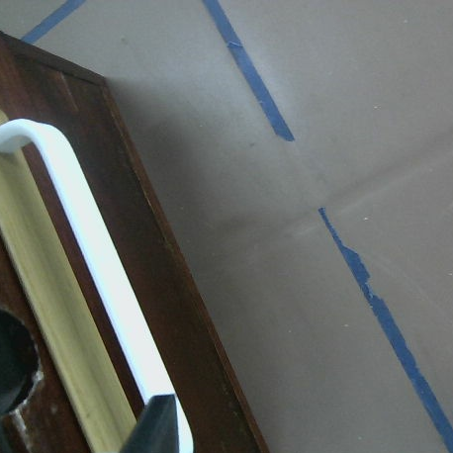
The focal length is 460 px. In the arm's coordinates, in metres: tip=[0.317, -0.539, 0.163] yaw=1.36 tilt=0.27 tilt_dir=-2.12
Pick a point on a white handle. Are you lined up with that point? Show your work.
White handle: at (15, 134)
Where the gripper would land: (359, 311)
Gap right in the picture ≈ -0.127 m
Gap up in the picture ≈ 0.103 m
Picture right, in the arm's axes = (cos(yaw), sin(yaw)) = (cos(1.36), sin(1.36)) = (0.209, 0.978)
Picture up, in the arm's axes = (-sin(yaw), cos(yaw)) = (-0.978, 0.209)
Move = gap right × picture right + gap up × picture up = -0.127 × (0.209, 0.978) + 0.103 × (-0.978, 0.209) = (-0.127, -0.103) m
Target = tip + move = (0.317, -0.539) + (-0.127, -0.103) = (0.190, -0.642) m
Length of the move = √((-0.127)² + (-0.103)²) = 0.164 m
Lined up (within 0.02 m)? 0.164 ≥ 0.02, so no
